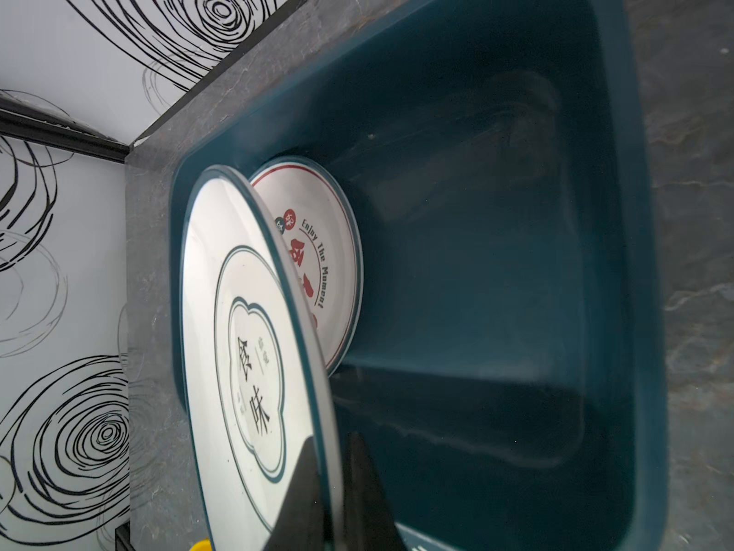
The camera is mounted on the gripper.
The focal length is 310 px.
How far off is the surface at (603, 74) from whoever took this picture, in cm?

11.6 cm

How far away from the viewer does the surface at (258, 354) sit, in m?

0.146 m

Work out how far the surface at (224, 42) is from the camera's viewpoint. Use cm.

38.8 cm

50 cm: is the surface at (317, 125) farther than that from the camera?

no

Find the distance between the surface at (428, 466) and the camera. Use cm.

19.2 cm

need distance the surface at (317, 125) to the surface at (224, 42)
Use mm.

277 mm

